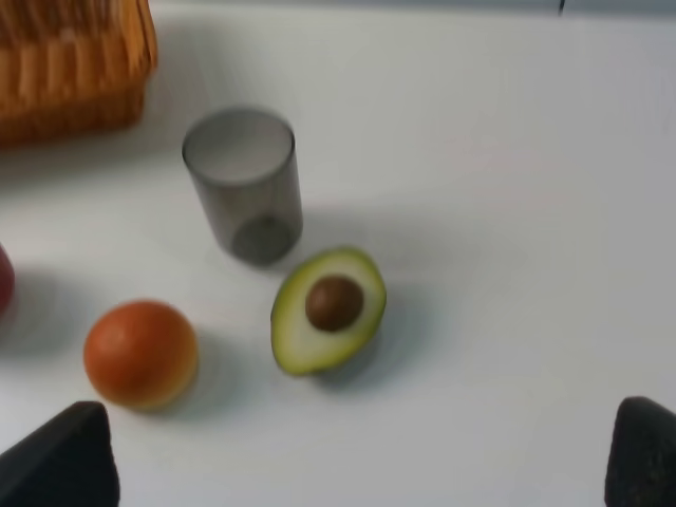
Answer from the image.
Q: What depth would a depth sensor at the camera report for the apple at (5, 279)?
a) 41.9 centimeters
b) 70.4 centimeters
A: a)
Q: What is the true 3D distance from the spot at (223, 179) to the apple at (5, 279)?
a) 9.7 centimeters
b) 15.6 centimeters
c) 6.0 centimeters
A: b)
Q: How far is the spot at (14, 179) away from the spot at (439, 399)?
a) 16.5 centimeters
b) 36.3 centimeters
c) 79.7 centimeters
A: b)
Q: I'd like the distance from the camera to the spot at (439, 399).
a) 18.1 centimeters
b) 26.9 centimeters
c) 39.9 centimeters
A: c)
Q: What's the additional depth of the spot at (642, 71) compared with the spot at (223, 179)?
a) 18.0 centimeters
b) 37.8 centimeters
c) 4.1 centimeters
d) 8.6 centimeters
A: a)
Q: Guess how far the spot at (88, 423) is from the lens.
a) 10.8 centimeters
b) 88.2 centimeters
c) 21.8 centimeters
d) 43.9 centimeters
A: a)
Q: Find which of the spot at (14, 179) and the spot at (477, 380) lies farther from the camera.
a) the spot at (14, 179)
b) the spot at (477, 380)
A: a)
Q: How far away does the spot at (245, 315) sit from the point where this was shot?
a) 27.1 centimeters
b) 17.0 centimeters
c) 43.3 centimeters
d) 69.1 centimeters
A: c)
